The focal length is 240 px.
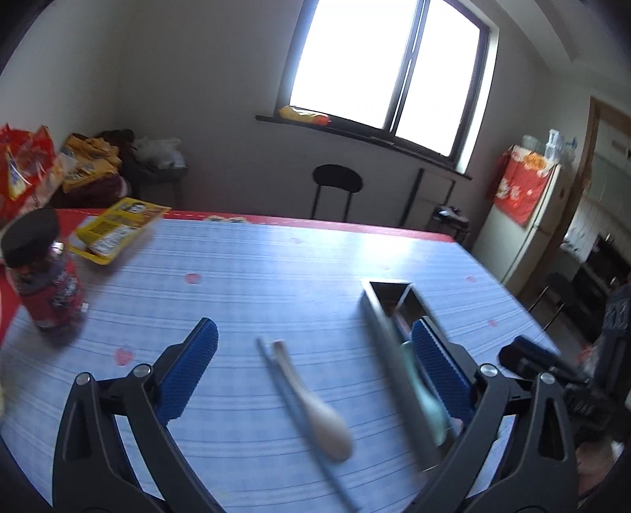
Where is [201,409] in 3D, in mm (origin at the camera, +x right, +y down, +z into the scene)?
(-109, 150, 179)

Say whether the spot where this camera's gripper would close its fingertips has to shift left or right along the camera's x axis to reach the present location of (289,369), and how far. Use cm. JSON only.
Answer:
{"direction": "left", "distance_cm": 2.8}

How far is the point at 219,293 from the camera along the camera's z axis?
1.043ft

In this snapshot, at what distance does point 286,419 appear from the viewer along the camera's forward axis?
0.195 metres

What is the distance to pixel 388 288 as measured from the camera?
369 millimetres

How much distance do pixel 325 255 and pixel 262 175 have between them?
0.854 metres

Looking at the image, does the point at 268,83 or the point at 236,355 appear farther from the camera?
the point at 268,83

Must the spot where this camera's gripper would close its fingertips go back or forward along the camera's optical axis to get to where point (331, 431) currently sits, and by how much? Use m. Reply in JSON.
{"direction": "forward", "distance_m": 0.050}

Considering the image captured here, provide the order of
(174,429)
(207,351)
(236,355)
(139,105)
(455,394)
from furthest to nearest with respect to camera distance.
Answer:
(139,105), (236,355), (174,429), (207,351), (455,394)

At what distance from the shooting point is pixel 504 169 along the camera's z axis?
56.11 inches

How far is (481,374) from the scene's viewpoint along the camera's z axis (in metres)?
0.060

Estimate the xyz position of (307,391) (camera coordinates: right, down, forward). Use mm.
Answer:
(-8, 146, 227)

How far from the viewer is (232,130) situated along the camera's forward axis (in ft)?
3.298

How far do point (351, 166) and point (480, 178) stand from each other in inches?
45.57

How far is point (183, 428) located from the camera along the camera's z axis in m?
0.155

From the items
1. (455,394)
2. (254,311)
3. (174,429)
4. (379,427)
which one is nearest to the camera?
(455,394)

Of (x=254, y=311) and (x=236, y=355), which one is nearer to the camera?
(x=236, y=355)

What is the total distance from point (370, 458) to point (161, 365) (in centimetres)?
21.9

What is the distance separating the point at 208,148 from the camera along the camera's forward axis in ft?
3.326

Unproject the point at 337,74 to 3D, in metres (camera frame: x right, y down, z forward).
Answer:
(0.122, -0.988, 1.080)

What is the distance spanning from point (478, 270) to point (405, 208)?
102.4 cm

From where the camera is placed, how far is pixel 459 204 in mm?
1640

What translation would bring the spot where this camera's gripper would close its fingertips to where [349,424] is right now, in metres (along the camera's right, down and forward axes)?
(0.035, 0.140, 0.072)

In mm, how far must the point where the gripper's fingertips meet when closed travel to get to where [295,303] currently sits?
214

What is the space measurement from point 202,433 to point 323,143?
1.249m

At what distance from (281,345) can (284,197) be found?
108.6 centimetres
